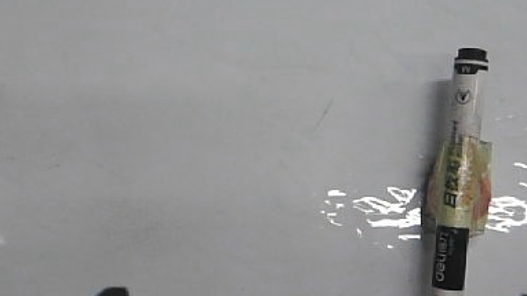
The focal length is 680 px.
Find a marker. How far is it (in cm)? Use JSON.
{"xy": [460, 193], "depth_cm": 29.9}
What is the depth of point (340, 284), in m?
0.320
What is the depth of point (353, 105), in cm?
32.2
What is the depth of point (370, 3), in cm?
32.4
